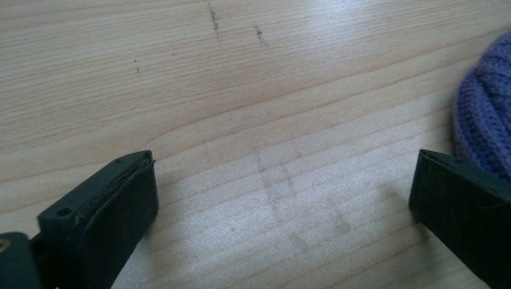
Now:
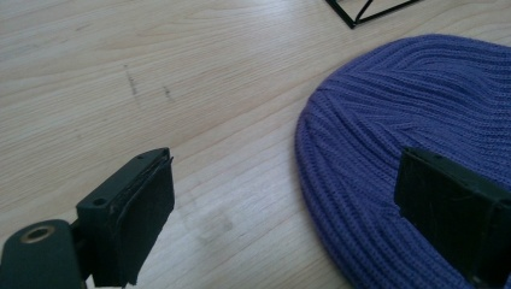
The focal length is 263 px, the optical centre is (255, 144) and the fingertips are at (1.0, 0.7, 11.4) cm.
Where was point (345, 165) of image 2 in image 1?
out of view
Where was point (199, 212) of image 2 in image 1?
[297, 198]
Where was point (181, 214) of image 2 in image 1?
[269, 197]
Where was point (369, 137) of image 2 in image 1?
out of view
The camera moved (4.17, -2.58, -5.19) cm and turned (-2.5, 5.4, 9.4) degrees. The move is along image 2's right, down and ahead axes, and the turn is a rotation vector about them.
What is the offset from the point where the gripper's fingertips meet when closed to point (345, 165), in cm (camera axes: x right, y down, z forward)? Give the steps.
In image 1: out of view, so can't triangulate
Depth by eye ≈ 15.1 cm
Right of the camera = (x − centre x) × depth ÷ focal length = (345 − 255) × 15.1 ÷ 263 = 5.2 cm
Down from the camera = (y − centre y) × depth ÷ focal length = (165 − 144) × 15.1 ÷ 263 = 1.2 cm
Offset = (right, down, depth) − fingertips = (5.2, 1.2, 15.1) − (1.0, 0.7, 11.4) = (4.2, 0.5, 3.7) cm
Would closing now pinch that exact spot? no
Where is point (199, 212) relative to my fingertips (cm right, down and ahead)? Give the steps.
In image 1: (297, 198)
Lens distortion: small
Without the rotation = (297, 198) rotated by (2.5, -5.4, -9.4) degrees = (279, 180)
Disparity in x = 279 − 199 = 80 px
Pixels from centre = 279 − 255 = 24 px
Depth = (focal length × move right − pixels from centre × move ahead) ÷ disparity = (263 × 4.17 − 24 × (-5.19)) ÷ 80 = (1096.71 − (-124.56)) ÷ 80 = 1221.27 ÷ 80 = 15.3 cm
Right of the camera = (x − centre x) × depth ÷ focal length = (199 − 255) × 15.3 ÷ 263 = -3.3 cm
Down from the camera = (y − centre y) × depth ÷ focal length = (212 − 144) × 15.3 ÷ 263 = 4.0 cm
Offset = (right, down, depth) − fingertips = (-3.3, 4.0, 15.3) − (1.0, 0.7, 11.4) = (-4.3, 3.3, 3.9) cm
Would closing now pinch that exact spot? no
